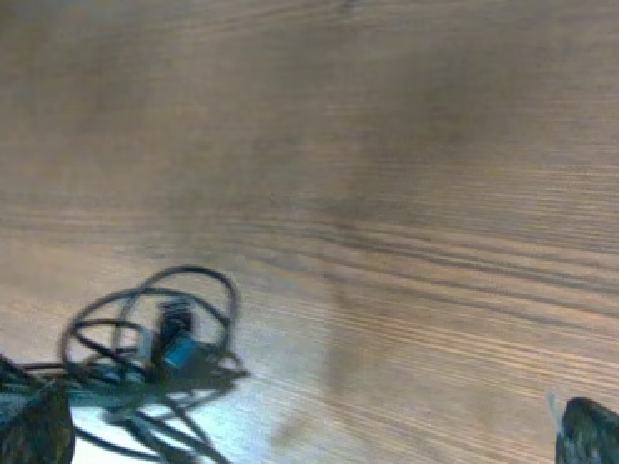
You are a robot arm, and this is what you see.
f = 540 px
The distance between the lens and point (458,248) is 0.28 m.
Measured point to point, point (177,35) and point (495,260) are 0.32 m apart.
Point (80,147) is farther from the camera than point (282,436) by 0.17 m.
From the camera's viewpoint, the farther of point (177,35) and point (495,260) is point (177,35).
